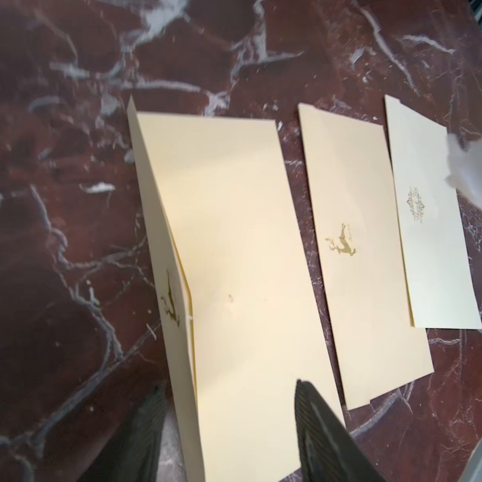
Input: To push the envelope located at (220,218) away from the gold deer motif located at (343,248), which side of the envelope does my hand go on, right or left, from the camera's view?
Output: right
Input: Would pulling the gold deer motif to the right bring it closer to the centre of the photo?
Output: no
